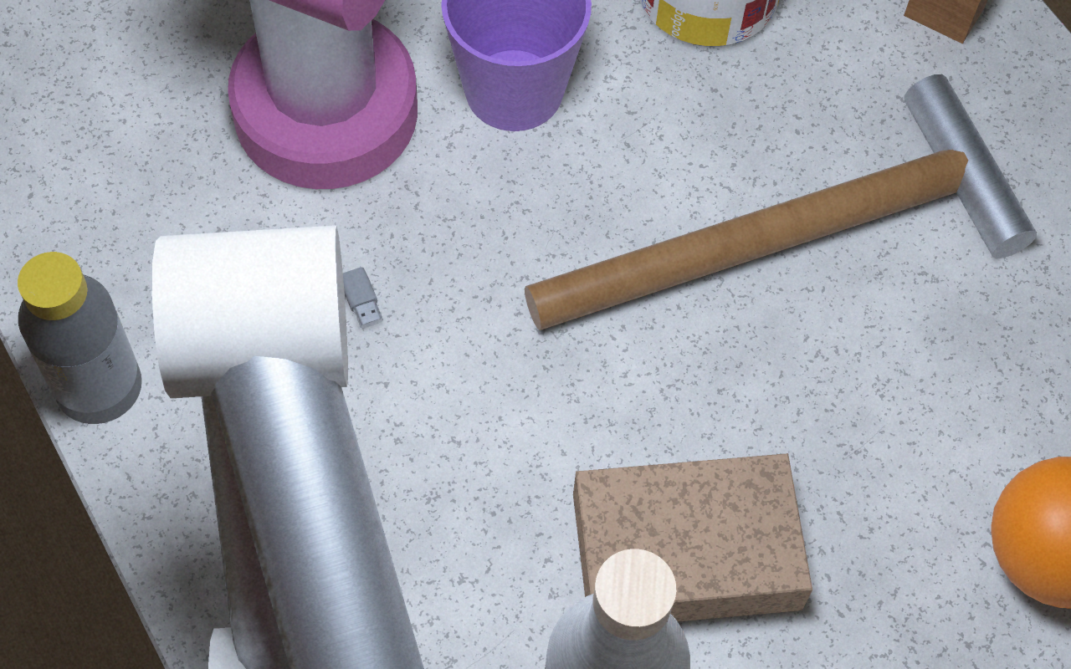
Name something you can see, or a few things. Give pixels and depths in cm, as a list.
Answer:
- plug (361, 297): 95.5 cm
- box (701, 531): 87.3 cm

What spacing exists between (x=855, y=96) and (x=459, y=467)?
0.327 metres

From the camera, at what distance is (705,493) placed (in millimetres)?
882

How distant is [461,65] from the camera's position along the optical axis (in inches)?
38.20

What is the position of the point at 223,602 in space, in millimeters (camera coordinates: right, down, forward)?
(-156, 134, 885)

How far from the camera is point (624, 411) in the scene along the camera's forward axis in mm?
938

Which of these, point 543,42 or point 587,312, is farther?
point 543,42

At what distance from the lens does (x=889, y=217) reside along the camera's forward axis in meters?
0.996

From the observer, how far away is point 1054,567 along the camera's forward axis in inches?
33.32

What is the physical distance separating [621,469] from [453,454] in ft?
0.309

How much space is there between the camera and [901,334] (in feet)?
3.159

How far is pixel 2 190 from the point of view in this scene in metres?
0.989

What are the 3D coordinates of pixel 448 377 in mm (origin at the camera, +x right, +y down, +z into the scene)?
(-46, 23, 944)

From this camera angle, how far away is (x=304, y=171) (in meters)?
0.975

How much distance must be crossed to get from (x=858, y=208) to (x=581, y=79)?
0.592ft

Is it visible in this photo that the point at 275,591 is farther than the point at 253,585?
No

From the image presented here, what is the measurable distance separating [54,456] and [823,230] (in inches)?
41.50

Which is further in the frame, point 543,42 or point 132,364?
point 543,42
